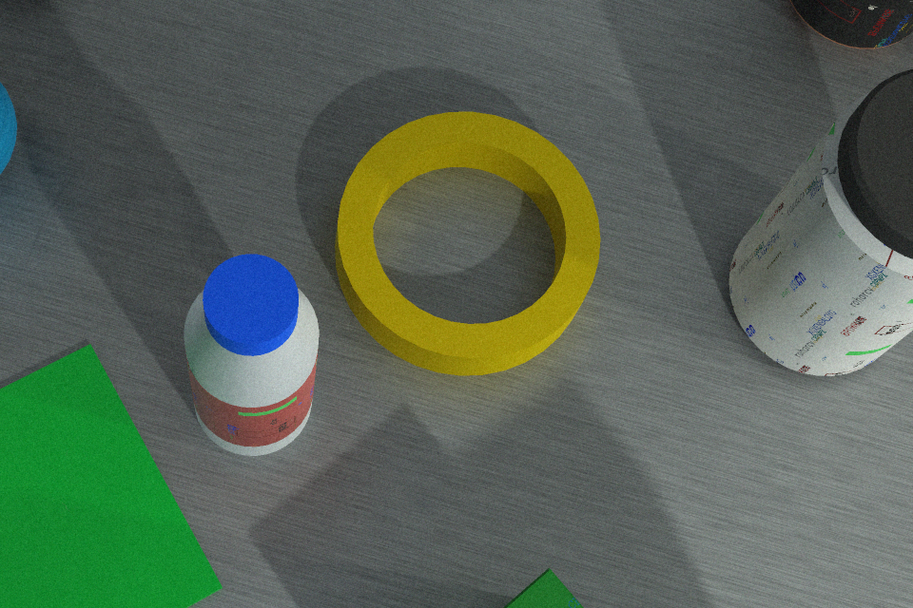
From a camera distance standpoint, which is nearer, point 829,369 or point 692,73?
point 829,369

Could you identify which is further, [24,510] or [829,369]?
[829,369]

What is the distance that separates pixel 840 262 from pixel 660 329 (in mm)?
110

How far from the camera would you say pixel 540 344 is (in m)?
0.608

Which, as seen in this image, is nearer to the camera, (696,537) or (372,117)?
(696,537)

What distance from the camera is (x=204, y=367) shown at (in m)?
0.517

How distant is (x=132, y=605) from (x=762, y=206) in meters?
0.301

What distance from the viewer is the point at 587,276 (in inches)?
24.12

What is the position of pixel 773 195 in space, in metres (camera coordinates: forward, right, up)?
(0.660, 0.133, 0.046)

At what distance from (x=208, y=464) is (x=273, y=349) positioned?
0.363 feet

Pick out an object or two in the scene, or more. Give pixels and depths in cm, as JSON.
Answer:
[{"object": "bottle", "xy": [251, 355], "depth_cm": 50.2}]

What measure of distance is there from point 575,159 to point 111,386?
0.211 metres

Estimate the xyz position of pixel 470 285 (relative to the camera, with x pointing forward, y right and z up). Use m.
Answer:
(0.632, 0.006, 0.007)

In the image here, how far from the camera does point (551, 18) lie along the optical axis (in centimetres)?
67.5

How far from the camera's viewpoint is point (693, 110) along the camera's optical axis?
2.195 feet

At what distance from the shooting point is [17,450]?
1.925ft

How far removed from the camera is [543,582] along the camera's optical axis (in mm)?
525

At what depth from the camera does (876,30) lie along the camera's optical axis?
668 millimetres
